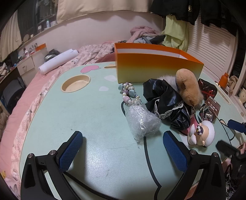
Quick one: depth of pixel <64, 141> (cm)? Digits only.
10.3
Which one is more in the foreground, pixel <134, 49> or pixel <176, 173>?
pixel <176, 173>
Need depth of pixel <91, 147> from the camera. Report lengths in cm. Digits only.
10.2
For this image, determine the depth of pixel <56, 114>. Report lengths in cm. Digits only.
13.7
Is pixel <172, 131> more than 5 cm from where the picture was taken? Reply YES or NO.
YES
